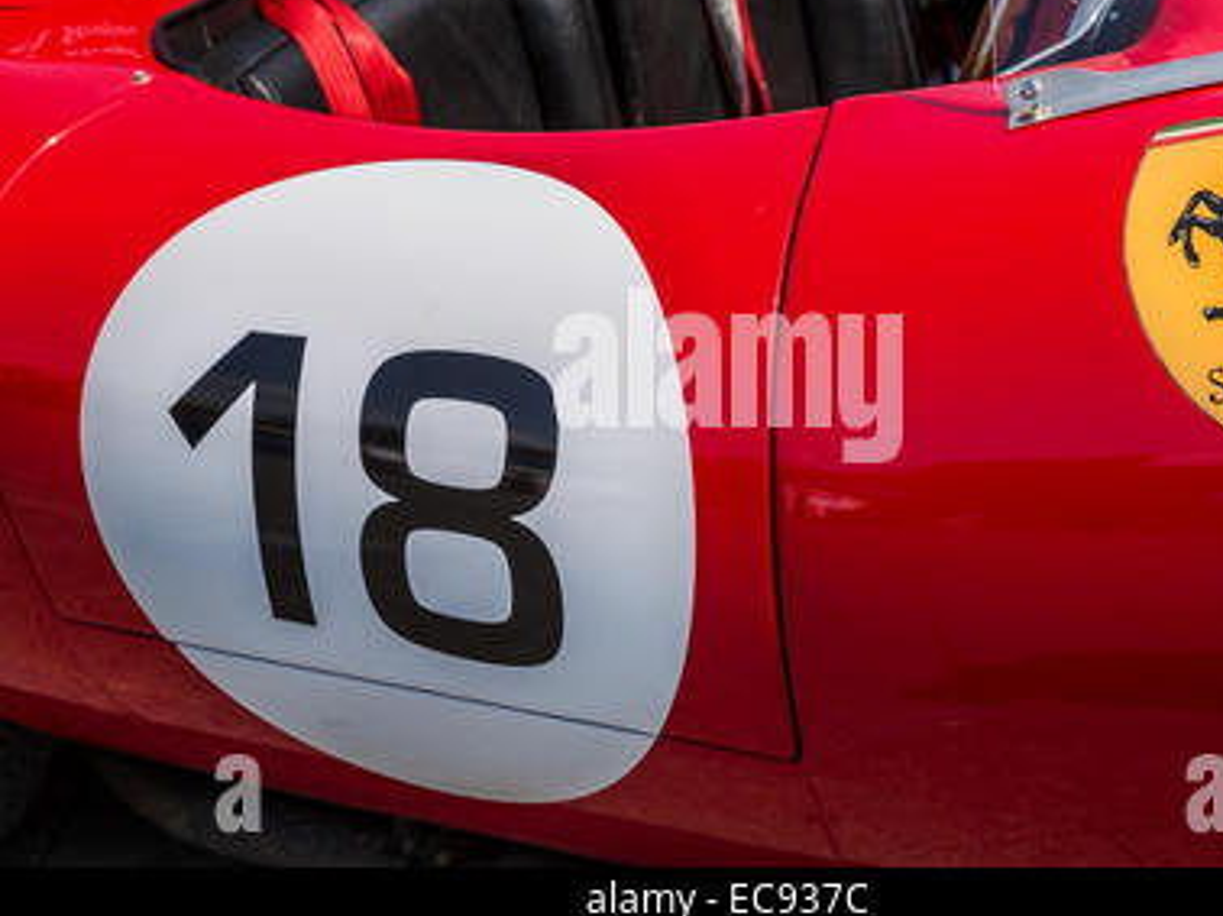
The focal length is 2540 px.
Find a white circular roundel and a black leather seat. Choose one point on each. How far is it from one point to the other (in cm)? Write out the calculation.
White circular roundel: at (399, 474), depth: about 176.4 cm
Black leather seat: at (464, 40), depth: about 249.9 cm
Gap across the image: about 41.1 cm
Depth gap = 249.9 - 176.4 = 73.5 cm
Total distance = sqrt(gap across the image^2 + depth gap^2) = sqrt(41.1^2 + 73.5^2) = 84.2 cm
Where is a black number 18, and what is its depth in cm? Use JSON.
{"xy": [402, 487], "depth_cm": 176.5}
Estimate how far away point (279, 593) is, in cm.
184.6
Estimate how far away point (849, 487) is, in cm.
164.5
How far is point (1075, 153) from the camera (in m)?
1.67
